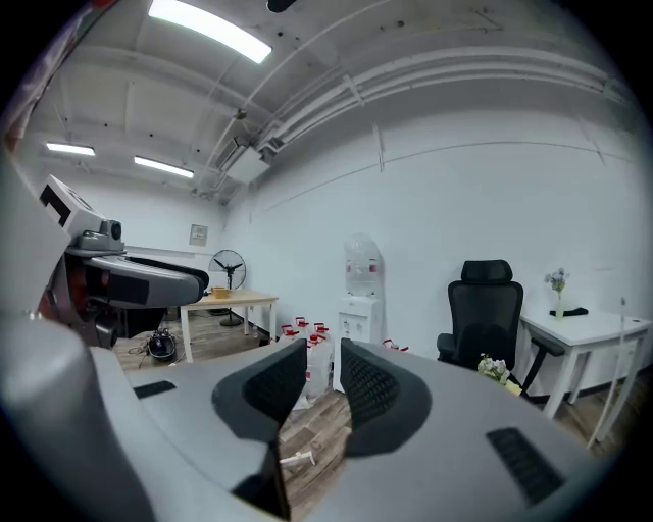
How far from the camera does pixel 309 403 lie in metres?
0.946

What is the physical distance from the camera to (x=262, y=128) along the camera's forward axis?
1.741 meters

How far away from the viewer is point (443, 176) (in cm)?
95.8

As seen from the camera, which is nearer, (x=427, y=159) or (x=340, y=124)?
(x=427, y=159)

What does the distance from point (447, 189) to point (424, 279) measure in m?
0.746

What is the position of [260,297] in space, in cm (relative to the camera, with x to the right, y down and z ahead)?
(-71.2, 35.4, 159.5)

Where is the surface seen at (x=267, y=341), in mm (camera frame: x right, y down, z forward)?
(-839, 1109, 2027)

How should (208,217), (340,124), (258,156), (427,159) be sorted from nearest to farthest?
(427,159) < (340,124) < (258,156) < (208,217)

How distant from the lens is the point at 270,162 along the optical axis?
86.44 inches

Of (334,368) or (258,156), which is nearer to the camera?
(334,368)

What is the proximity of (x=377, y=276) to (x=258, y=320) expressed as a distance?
2145 mm

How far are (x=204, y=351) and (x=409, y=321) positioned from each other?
228.2cm

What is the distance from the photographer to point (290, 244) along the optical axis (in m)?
1.993

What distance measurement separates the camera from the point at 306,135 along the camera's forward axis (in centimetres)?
207.3

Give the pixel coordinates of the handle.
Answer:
[293,460]

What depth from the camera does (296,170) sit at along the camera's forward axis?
2.083m

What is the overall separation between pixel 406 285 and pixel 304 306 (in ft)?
3.700

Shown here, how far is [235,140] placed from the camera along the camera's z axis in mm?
1678
